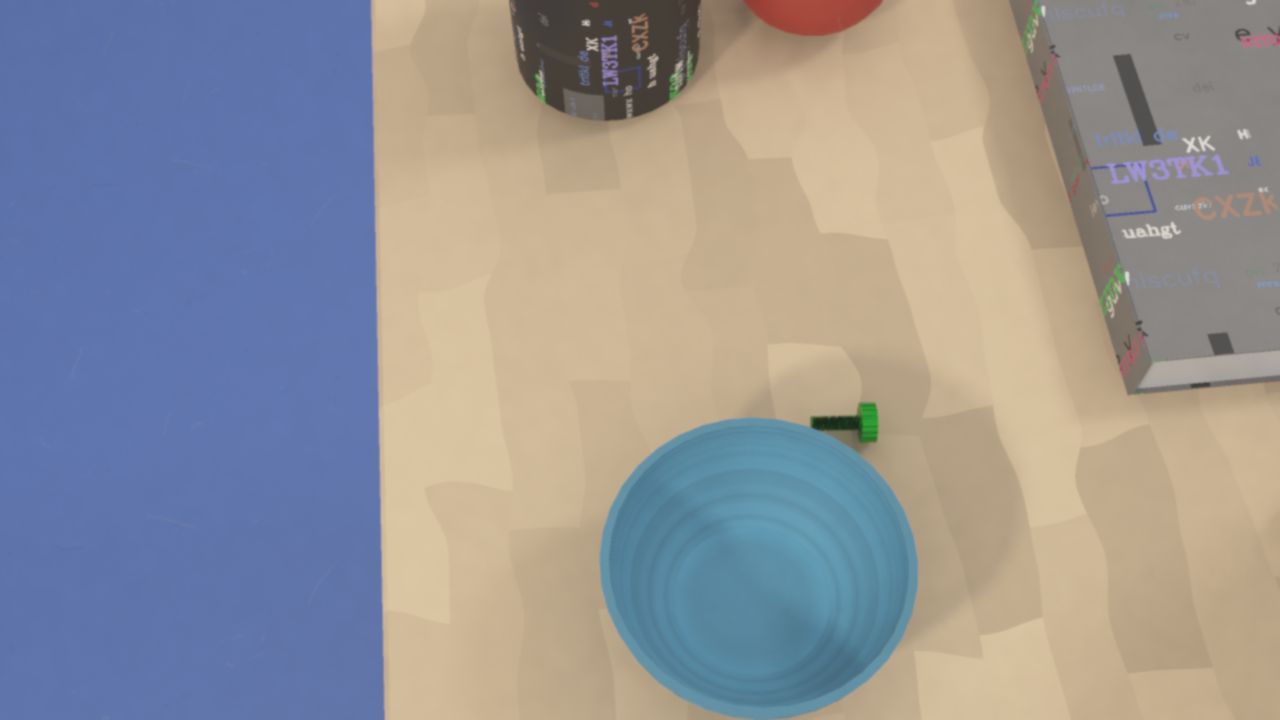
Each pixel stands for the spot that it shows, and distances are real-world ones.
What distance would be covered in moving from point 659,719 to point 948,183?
0.803 ft

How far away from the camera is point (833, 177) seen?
1.882ft

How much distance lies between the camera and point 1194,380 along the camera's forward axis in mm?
523

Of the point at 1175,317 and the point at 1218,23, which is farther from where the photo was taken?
the point at 1218,23

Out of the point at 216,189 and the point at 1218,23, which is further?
the point at 216,189

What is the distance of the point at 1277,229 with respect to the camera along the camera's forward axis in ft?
1.733

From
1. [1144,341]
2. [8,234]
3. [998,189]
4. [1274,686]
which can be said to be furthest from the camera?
[8,234]

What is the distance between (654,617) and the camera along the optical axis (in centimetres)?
47.3

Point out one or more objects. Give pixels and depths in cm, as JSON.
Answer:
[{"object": "bolt", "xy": [856, 422], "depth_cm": 51.0}]

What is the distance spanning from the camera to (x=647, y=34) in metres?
0.542

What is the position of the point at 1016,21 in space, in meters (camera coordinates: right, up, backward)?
(0.161, 0.145, -0.611)

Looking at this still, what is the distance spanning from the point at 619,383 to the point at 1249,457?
8.97 inches

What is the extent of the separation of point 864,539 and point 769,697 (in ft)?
0.203

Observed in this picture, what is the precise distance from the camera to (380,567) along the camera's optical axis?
118.0 cm

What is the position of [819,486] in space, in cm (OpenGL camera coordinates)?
(6.1, -4.3, -48.5)

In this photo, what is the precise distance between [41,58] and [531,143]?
1057mm

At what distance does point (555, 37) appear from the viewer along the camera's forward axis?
54.5 centimetres

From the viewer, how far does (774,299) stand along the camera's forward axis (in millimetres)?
546
